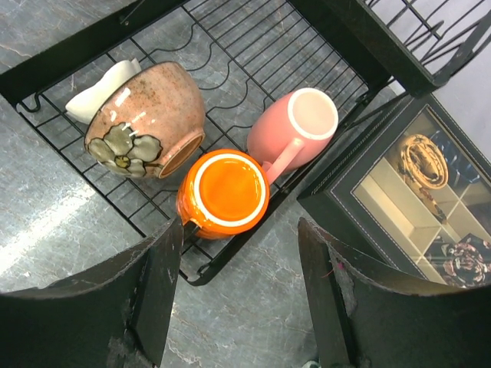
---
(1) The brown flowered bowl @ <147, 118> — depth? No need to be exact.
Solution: Roughly 25 cm.
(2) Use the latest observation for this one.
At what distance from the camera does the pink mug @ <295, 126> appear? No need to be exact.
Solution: Its depth is about 30 cm.
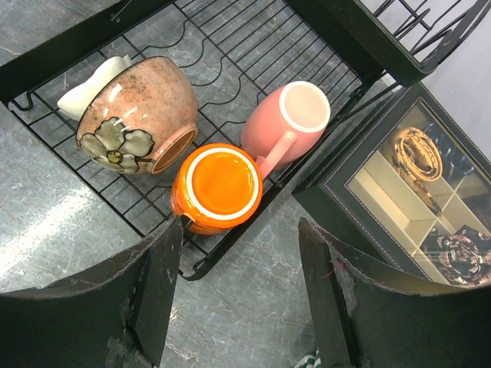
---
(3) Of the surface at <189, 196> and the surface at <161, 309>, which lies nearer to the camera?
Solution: The surface at <161, 309> is closer.
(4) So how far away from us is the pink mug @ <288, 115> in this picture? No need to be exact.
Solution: The pink mug @ <288, 115> sits about 30 cm away.
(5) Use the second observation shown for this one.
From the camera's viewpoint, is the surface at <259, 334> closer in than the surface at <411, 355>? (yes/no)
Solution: No.
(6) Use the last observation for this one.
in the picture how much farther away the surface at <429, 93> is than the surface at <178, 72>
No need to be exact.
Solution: Around 15 cm, I think.
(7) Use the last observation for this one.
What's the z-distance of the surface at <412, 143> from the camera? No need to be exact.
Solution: 42 cm, roughly.
